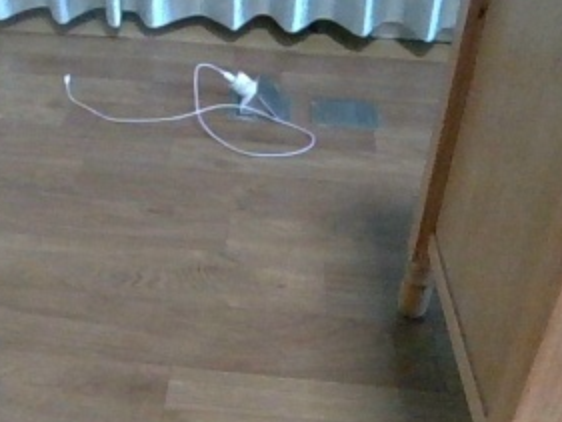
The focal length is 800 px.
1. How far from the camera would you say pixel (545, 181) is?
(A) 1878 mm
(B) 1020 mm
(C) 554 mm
C
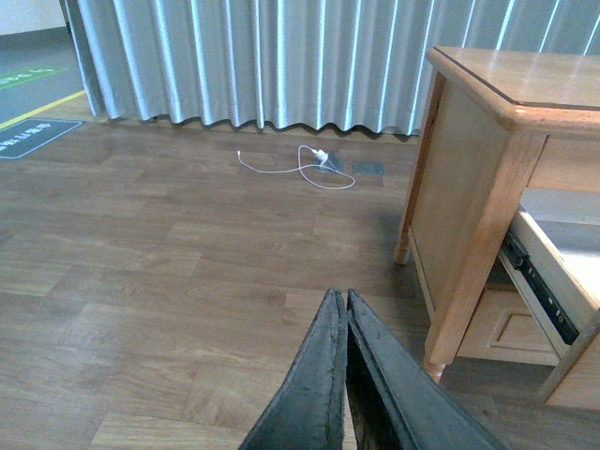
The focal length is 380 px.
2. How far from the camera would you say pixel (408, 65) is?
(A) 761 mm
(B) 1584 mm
B
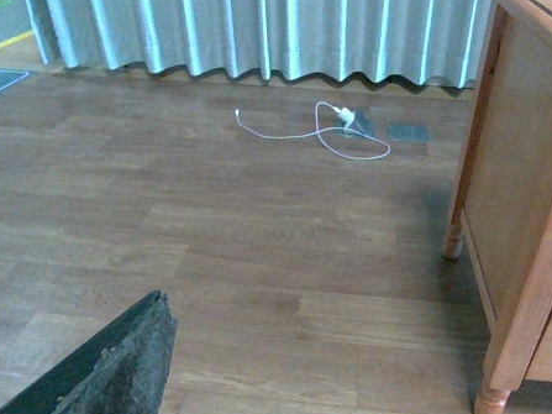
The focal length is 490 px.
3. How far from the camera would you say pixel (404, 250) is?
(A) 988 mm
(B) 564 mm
A
